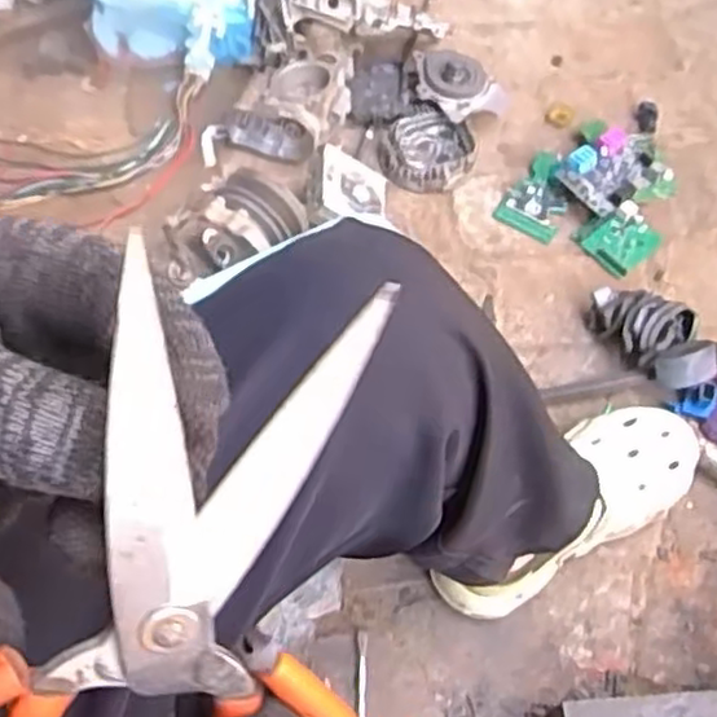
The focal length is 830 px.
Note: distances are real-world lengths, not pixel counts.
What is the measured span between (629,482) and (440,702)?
0.829 ft

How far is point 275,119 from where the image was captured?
972 millimetres

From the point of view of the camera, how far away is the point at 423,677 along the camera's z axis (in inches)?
27.86

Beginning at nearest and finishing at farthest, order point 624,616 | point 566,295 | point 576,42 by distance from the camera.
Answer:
point 624,616 < point 566,295 < point 576,42

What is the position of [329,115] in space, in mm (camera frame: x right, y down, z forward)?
(-34, -264, 954)

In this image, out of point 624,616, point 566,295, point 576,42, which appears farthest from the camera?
point 576,42

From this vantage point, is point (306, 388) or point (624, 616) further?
point (624, 616)

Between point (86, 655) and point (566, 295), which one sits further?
point (566, 295)

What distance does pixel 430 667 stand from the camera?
712 mm

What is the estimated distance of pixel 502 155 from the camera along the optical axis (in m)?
1.00

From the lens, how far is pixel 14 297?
0.20 metres

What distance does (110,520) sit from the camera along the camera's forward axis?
16.3 cm

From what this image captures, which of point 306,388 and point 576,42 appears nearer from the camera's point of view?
point 306,388

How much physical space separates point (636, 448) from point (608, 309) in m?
0.17

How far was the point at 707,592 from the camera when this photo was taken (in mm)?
755

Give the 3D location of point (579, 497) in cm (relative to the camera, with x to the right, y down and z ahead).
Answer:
(16.6, 10.6, 63.3)

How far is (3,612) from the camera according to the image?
0.573 feet

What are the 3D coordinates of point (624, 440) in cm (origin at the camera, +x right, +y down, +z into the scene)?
(23.5, 7.5, 75.4)

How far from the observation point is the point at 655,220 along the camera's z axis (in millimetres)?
955

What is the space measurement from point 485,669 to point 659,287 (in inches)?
17.66

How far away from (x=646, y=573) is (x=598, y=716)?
0.16 m

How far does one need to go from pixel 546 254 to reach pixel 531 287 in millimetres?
47

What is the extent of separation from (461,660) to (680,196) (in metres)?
0.57
